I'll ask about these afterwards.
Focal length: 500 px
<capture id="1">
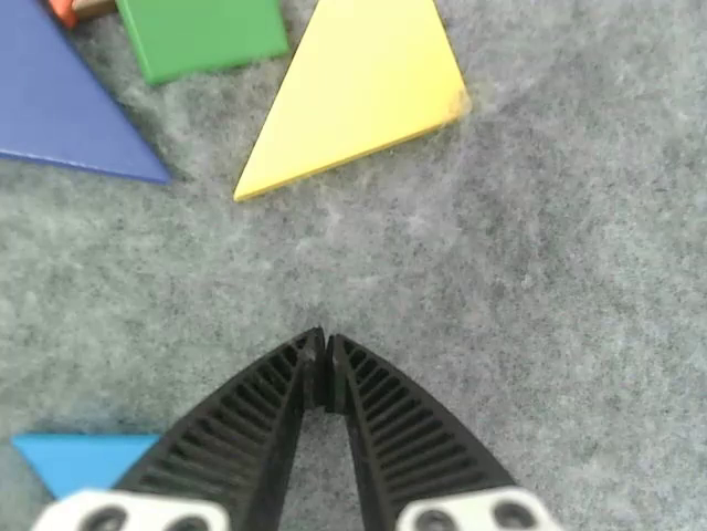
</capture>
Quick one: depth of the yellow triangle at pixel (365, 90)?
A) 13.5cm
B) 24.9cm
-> A) 13.5cm
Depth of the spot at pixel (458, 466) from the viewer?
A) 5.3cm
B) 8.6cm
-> B) 8.6cm
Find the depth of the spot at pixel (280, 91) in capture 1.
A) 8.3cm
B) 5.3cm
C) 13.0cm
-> C) 13.0cm
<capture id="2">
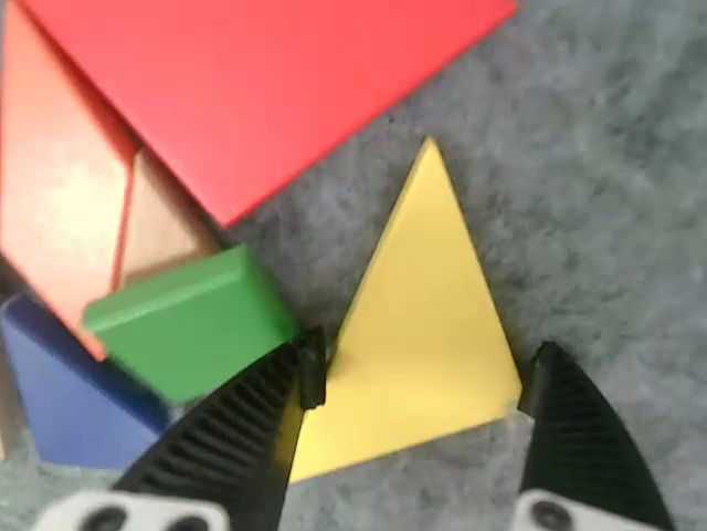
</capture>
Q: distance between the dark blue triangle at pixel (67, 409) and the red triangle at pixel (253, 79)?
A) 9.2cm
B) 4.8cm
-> A) 9.2cm
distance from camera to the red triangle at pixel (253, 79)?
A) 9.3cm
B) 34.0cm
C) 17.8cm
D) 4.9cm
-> A) 9.3cm
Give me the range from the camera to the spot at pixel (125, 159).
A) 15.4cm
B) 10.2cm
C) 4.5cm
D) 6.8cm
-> B) 10.2cm
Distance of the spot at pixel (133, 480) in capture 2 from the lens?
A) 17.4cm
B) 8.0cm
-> B) 8.0cm
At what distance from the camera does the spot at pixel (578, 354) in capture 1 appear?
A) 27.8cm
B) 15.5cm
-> B) 15.5cm
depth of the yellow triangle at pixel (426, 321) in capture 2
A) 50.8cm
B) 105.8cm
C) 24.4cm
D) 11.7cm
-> D) 11.7cm
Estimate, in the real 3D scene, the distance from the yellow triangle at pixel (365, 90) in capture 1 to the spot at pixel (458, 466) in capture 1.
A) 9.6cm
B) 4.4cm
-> A) 9.6cm
